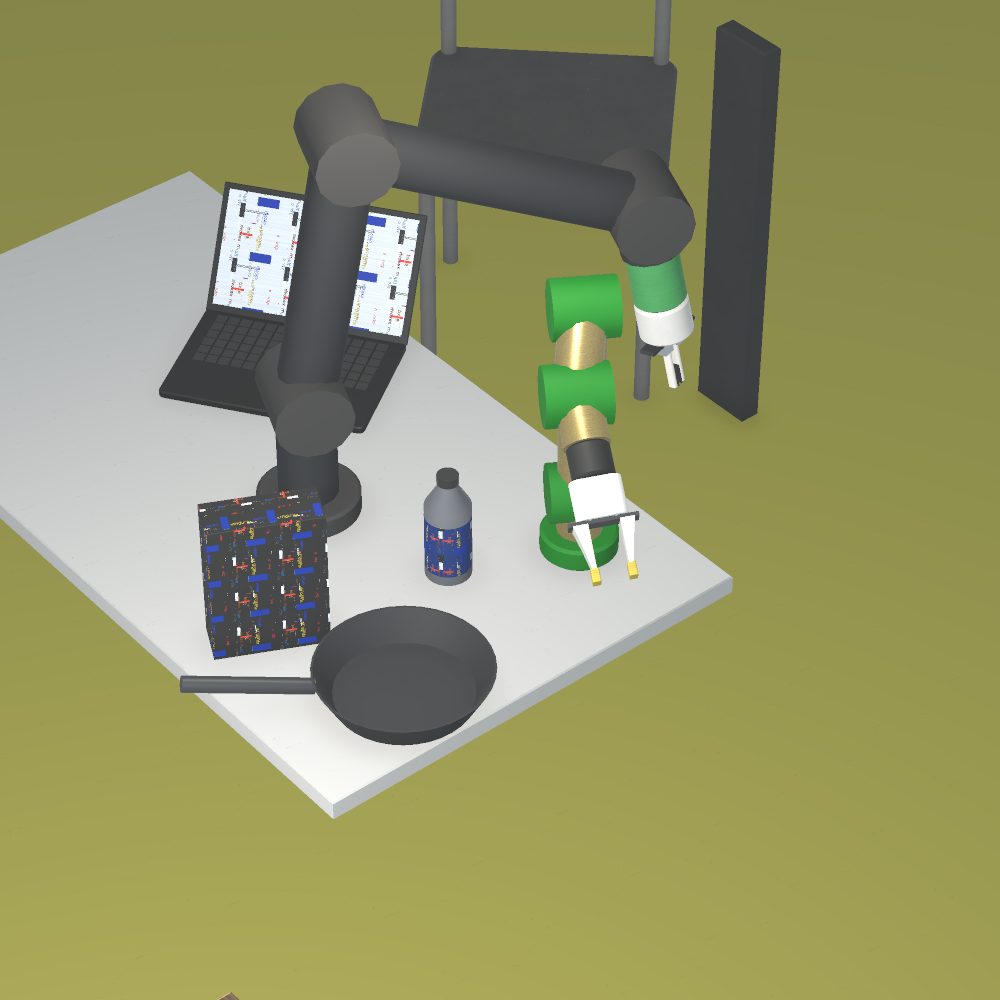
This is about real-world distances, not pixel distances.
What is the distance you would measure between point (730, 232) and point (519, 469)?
3.849 ft

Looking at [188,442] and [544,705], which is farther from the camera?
[544,705]

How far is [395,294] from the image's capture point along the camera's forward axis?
490.6cm

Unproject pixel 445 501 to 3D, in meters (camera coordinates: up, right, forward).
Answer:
(-0.002, -0.072, 4.440)

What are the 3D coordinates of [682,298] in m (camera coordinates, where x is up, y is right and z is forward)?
(0.273, 0.248, 4.583)

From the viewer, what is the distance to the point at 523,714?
538.2cm

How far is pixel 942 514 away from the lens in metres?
5.765

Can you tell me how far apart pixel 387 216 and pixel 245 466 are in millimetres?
453

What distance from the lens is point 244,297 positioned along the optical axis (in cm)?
495.8

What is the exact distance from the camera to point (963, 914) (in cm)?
505.1

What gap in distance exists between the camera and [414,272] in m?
4.897

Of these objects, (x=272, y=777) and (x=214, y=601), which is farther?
(x=272, y=777)

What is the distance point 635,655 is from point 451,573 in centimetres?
103.7

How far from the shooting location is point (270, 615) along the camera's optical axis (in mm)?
4377

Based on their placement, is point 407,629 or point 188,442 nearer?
point 407,629

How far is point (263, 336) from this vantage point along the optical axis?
4920 mm

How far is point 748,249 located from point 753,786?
987 mm
